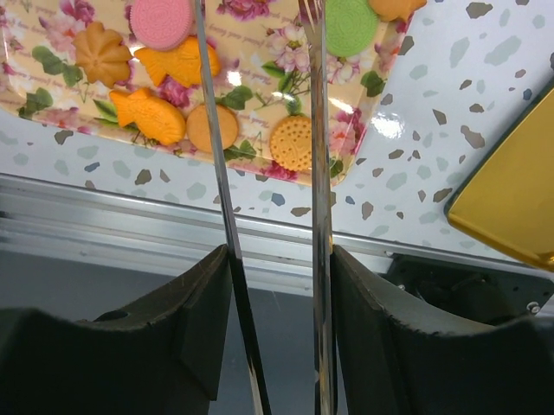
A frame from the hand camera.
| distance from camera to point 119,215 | 33 centimeters |
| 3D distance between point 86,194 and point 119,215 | 3 centimeters |
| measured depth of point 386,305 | 8 centimeters |
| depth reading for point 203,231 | 35 centimeters |
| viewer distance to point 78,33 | 25 centimeters |
